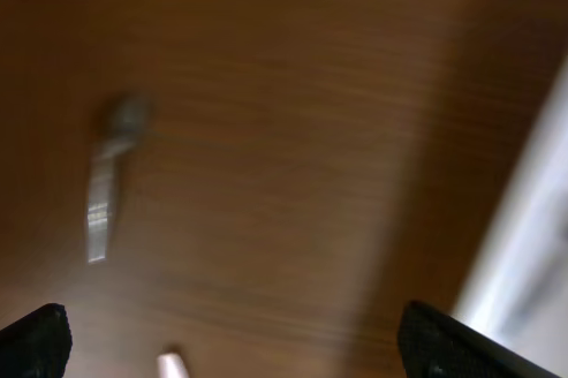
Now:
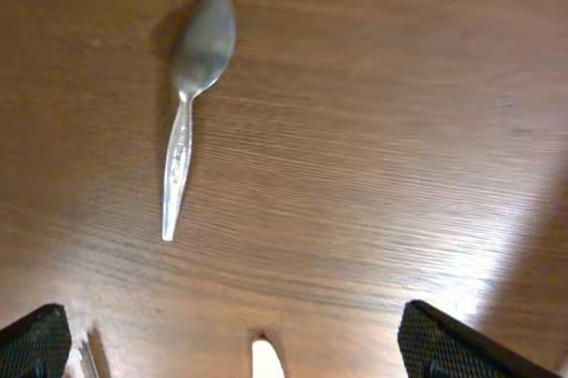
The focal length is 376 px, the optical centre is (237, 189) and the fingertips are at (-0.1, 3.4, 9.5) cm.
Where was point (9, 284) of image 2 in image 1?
out of view
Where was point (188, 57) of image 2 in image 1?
[113, 132]
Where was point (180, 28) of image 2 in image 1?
[111, 112]
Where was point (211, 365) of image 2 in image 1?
[130, 375]
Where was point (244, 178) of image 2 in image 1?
[158, 216]
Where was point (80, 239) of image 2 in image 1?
[31, 259]
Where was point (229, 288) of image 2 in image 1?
[146, 308]
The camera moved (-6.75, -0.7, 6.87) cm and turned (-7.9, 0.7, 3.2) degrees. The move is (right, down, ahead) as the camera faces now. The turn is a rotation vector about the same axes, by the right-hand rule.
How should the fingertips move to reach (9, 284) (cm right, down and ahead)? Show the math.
Match in image 1: out of view, so can't triangulate
Estimated depth ≈ 24.9 cm
Right of the camera ≈ -15.3 cm
Down from the camera ≈ 6.3 cm
Offset = (right, down, depth) - fingertips = (-15.3, 6.3, 24.9) - (-0.1, 3.4, 9.5) = (-15.2, 2.9, 15.4) cm
Between the fingers? no
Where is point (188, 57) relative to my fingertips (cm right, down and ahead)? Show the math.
Match in image 1: (113, 132)
Lens distortion: small
With the camera's turn undone = (113, 132) rotated by (7.9, -0.7, -3.2) degrees = (99, 85)
Parallax in x = 99 - 188 = -89 px
Pixels from centre = 99 - 237 = -138 px
Depth = (focal length · move right - pixels from centre · move ahead) / parallax = (376 · (-6.75) - (-138) · 6.87) / (-89) = (-2538 - (-948.06)) / (-89) = -1589.94 / (-89) = 17.9 cm
Right of the camera = (x - centre x) · depth / focal length = (188 - 237) · 17.9 / 376 = -2.3 cm
Down from the camera = (y - centre y) · depth / focal length = (57 - 189) · 17.9 / 376 = -6.3 cm
Offset = (right, down, depth) - fingertips = (-2.3, -6.3, 17.9) - (-0.1, 3.4, 9.5) = (-2.2, -9.7, 8.4) cm
Between the fingers? no
